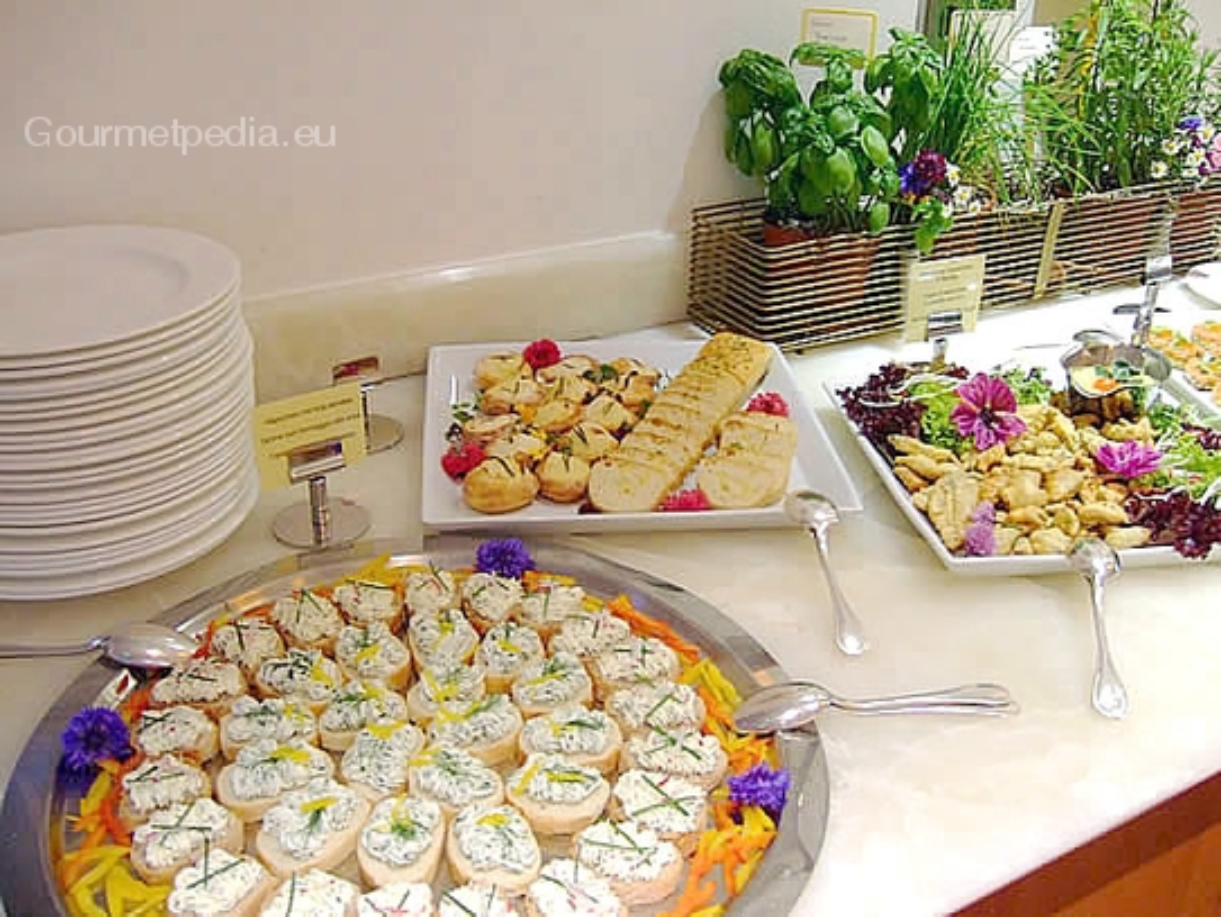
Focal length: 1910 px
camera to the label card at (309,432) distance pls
1.61 m.
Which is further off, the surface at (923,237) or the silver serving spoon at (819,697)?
the surface at (923,237)
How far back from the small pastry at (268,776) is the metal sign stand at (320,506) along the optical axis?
My estimate is 0.27 m.
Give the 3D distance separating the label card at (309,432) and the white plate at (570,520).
Roughly 0.24 m.
